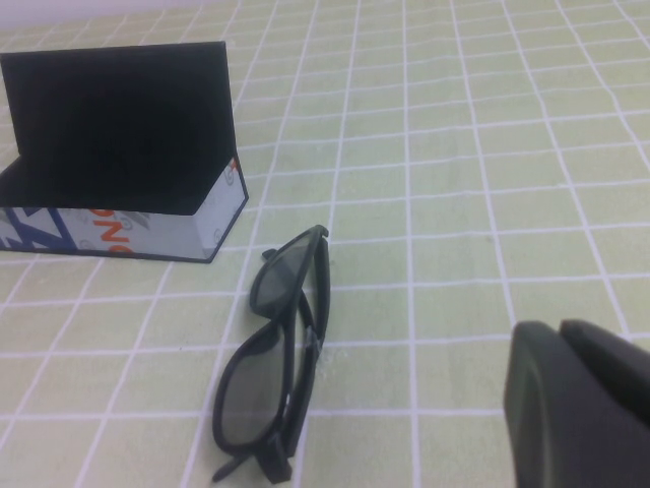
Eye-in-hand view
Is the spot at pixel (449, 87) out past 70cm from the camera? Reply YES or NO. NO
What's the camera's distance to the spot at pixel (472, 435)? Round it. 25cm
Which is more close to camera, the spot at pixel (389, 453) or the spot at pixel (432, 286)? the spot at pixel (389, 453)
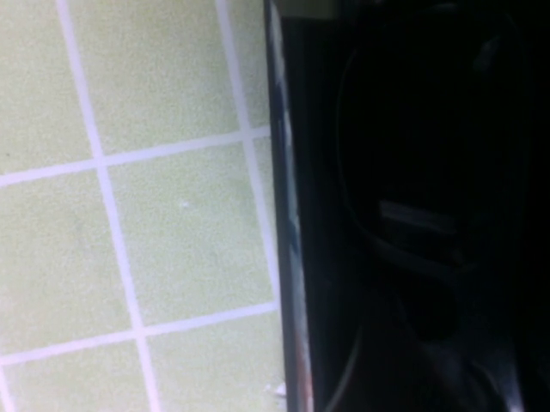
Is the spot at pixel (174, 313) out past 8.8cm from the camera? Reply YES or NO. YES
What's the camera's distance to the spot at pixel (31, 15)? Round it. 14cm
